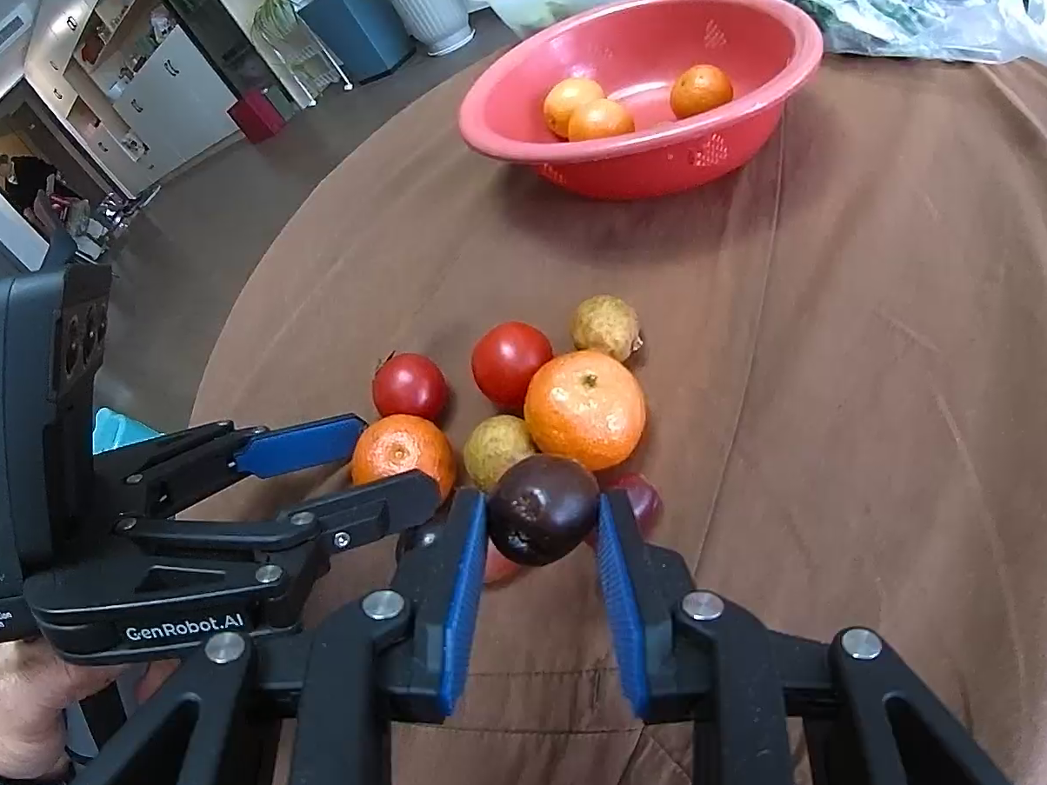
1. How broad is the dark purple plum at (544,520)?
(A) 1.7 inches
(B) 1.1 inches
B
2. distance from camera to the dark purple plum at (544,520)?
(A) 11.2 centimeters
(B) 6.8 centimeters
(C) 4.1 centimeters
A
